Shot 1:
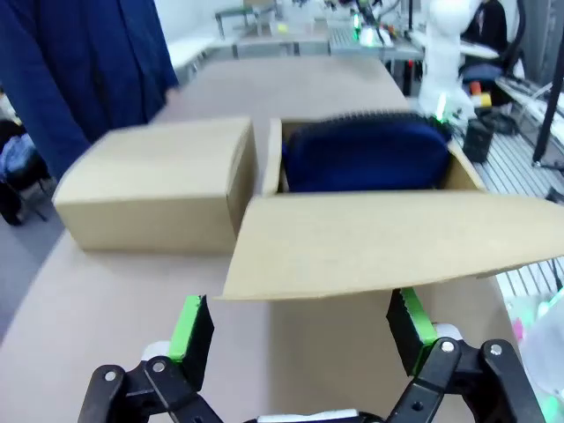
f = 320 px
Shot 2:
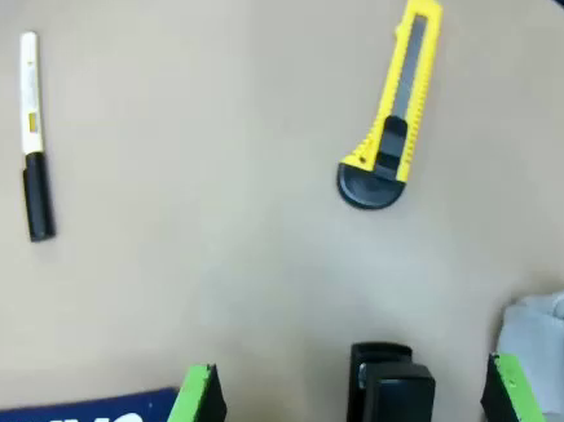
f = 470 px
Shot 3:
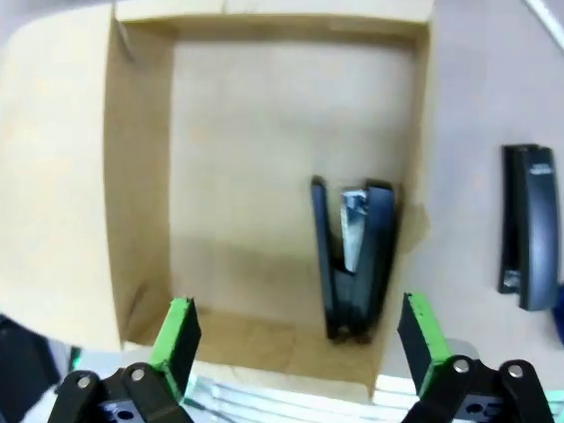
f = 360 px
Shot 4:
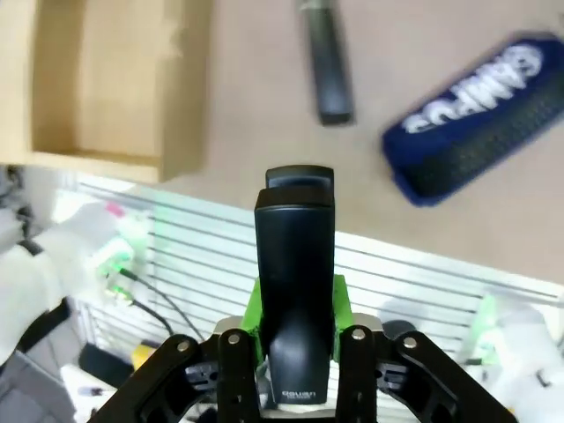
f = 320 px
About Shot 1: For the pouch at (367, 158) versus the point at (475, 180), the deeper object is the pouch at (367, 158).
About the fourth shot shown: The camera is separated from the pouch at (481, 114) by 0.212 meters.
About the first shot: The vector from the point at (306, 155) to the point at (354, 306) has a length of 0.179 meters.
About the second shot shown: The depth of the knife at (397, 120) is 0.248 meters.
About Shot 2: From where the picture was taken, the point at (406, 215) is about 0.249 meters away.
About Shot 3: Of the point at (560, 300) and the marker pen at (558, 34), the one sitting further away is the point at (560, 300).
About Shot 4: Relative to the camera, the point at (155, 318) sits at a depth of 0.589 meters.
